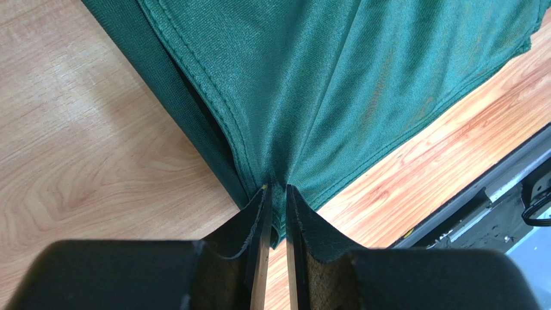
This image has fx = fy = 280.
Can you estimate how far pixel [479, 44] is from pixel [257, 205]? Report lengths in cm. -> 18.0cm
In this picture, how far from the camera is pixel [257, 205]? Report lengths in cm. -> 11.3cm
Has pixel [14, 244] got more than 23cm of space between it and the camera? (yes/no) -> no
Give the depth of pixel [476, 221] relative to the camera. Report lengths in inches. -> 10.8in
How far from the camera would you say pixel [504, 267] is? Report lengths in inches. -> 1.2in
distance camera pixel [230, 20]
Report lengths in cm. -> 11.2cm
